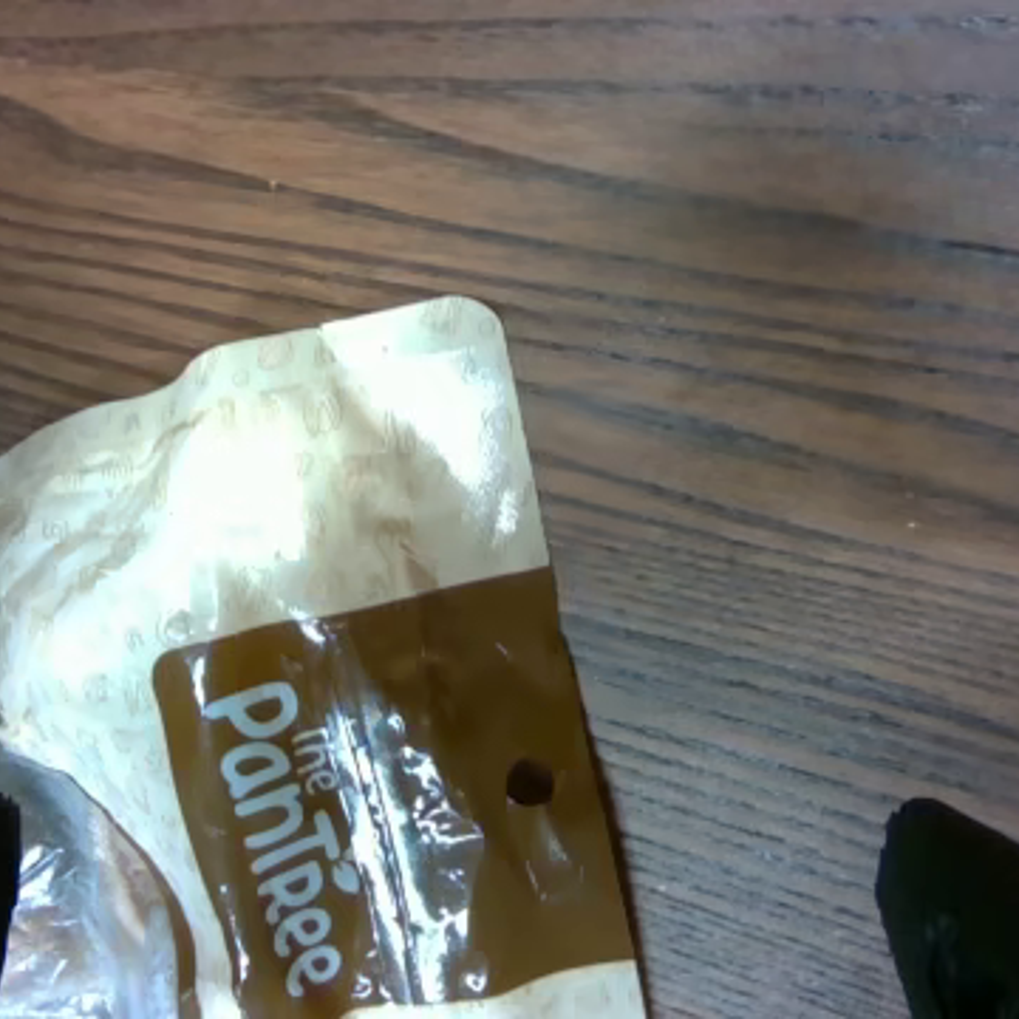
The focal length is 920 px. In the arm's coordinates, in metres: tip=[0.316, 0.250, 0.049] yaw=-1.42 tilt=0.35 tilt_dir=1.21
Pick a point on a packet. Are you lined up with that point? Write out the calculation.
Packet: at (193, 632)
Spot straight below the gripper: (560, 638)
Gap right in the image ~ -0.053 m
Gap up in the image ~ 0.002 m
Image right, in the arm's axes = (cos(yaw), sin(yaw)) = (cos(-1.42), sin(-1.42)) = (0.150, -0.989)
Image up, in the arm's axes = (-sin(yaw), cos(yaw)) = (0.989, 0.150)
Move = gap right * image right + gap up * image up = -0.053 * (0.150, -0.989) + 0.002 * (0.989, 0.150) = (-0.006, 0.053) m
New position = tip + move = (0.316, 0.250) + (-0.006, 0.053) = (0.310, 0.303) m
Distance to move = sqrt((-0.006)**2 + 0.053**2) = 0.053 m
Lined up (within 0.02 m)? 0.053 >= 0.02, so no
